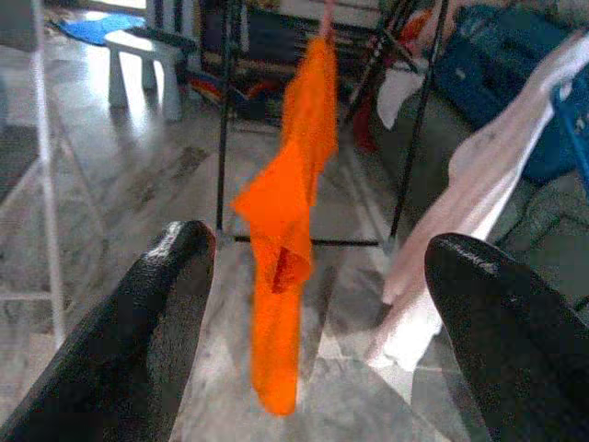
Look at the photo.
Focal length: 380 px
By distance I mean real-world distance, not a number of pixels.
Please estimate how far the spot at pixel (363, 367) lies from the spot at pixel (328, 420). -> The distance is about 15.7cm.
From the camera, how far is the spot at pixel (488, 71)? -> It's 93.7cm away.
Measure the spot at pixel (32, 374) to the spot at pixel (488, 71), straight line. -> They're about 125.1cm apart.
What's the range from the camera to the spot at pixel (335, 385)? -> About 87.6cm.
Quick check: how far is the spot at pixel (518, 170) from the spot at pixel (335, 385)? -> Best guess: 60.9cm.
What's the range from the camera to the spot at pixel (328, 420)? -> I'd say 81.8cm.
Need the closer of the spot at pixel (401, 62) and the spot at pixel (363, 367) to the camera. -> It looks like the spot at pixel (363, 367) is nearer.
